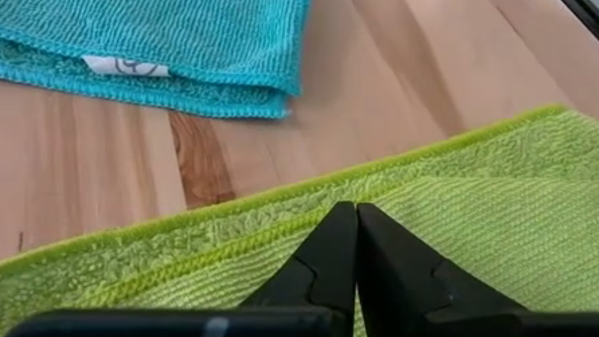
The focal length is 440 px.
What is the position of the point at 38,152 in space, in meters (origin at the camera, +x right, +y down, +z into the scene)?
(-0.083, -0.005, 0.141)

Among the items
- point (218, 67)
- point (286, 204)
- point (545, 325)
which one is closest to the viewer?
point (545, 325)

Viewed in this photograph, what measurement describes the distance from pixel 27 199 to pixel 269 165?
73 mm

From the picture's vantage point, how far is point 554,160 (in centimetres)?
16.0

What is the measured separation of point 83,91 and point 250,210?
7.4 cm

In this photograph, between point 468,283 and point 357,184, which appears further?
point 357,184

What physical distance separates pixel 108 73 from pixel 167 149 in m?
0.037

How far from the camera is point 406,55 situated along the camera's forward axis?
19.4 cm

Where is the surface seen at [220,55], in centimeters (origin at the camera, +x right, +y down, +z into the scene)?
(-3.0, -4.4, 16.8)

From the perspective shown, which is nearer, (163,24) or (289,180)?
(289,180)

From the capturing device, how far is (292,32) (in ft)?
0.566

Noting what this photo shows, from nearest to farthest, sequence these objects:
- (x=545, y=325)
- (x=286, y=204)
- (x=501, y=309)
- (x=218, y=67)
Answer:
(x=545, y=325), (x=501, y=309), (x=286, y=204), (x=218, y=67)

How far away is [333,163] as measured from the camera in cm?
15.7

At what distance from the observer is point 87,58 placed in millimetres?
155

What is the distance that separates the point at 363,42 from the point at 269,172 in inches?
3.26

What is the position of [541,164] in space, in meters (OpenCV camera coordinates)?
(0.092, -0.002, 0.160)

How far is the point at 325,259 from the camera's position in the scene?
7.3 cm

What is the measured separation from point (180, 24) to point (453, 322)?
159 mm

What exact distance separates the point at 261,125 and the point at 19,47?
9.0 centimetres

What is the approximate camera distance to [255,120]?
16.1cm

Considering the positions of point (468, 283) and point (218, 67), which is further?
point (218, 67)

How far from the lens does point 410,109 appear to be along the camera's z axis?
176 mm

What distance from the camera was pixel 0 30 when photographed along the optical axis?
154mm
